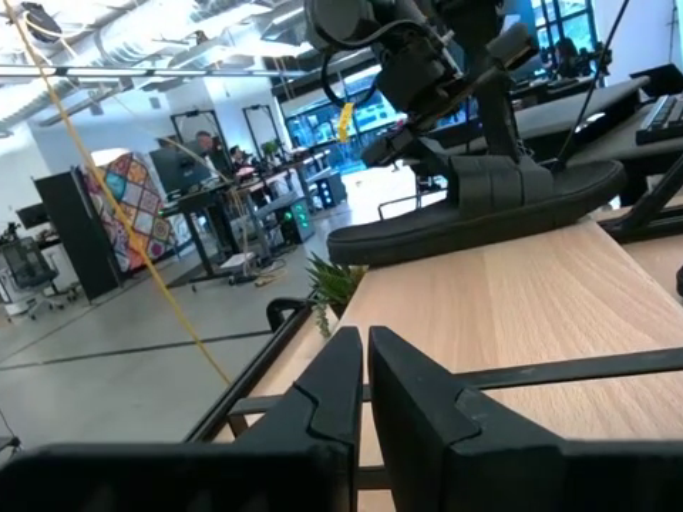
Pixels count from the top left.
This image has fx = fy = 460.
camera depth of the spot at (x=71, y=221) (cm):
501.5
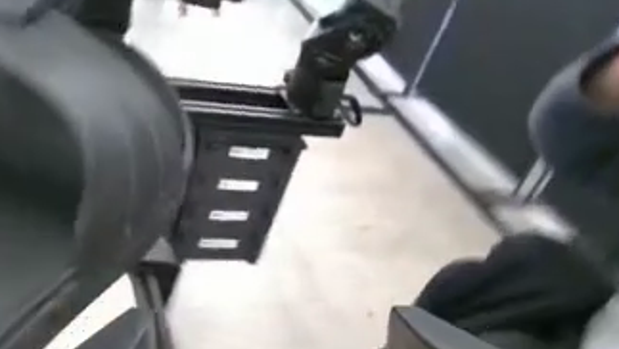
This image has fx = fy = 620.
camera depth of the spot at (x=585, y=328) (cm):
78.2
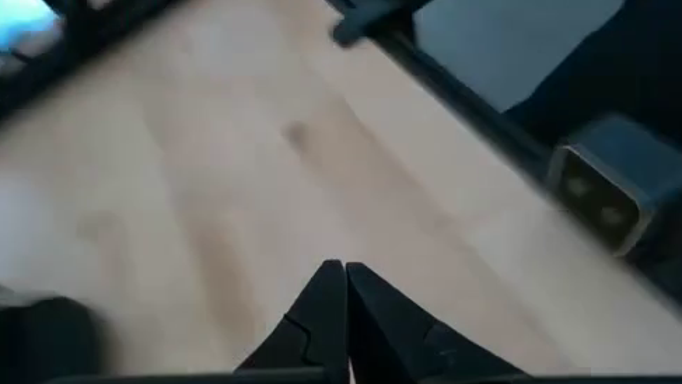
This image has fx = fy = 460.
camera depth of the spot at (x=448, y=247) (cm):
23.8
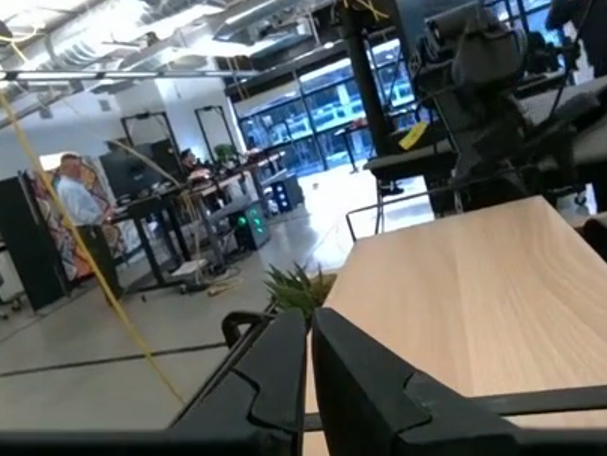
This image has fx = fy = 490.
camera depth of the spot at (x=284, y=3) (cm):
538.0
